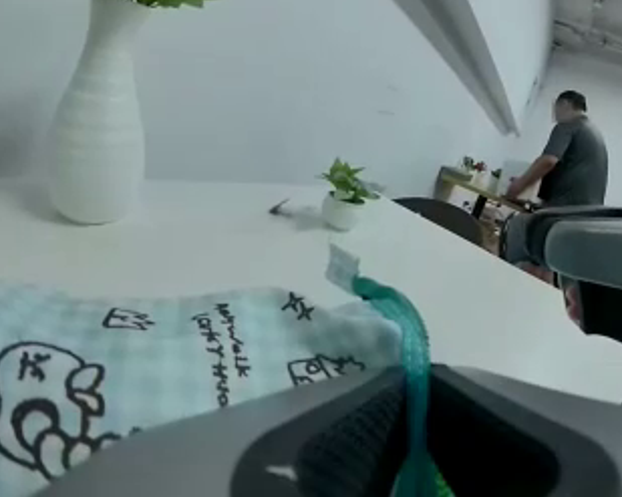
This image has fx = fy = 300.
Prompt: How far from the camera would you say pixel (506, 103) is (centimetres)? No need to be exact.
Response: 200

Prompt: Quick one: depth of pixel (325, 163) (centimetres)? No need to be exact.
Response: 96

Prompt: what is distance between pixel (141, 141) and pixel (538, 248)
Report lengths in centimetres. No need to be exact.
Response: 35

Prompt: Does pixel (548, 248) fall at a range of less than 4 centimeters from the camera?
Response: no

Prompt: What is the depth value of pixel (141, 141) (centimetres)? No need to be exact.
Response: 30

Prompt: Pixel (538, 248) is how far from the camera (centimetres)? No need to be exact.
Response: 11

Prompt: Say the depth of pixel (162, 308). Report lengths in centimetres. No need to be exact.
Response: 22

Prompt: If you stretched a string from pixel (325, 163) straight to pixel (548, 248), how long would it be (centimetres)? No need to be exact.
Response: 90

